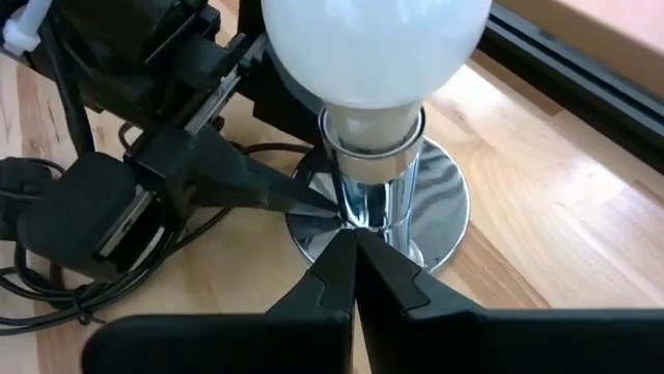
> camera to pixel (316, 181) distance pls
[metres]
Its depth is about 0.205 metres.
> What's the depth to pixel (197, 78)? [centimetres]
Somewhere near 15.1 centimetres.
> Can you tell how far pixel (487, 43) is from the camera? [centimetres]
Looks like 24.9 centimetres.
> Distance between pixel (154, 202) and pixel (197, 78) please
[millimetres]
About 58 millimetres.
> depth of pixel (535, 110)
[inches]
It's roughly 8.6 inches from the lens.
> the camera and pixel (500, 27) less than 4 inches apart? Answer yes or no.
no
